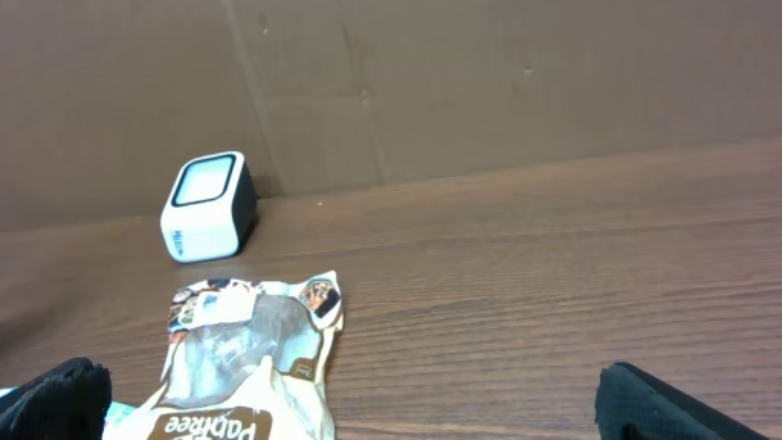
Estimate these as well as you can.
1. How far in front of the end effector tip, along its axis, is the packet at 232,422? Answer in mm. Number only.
137
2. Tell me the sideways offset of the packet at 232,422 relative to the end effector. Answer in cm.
left by 7.6
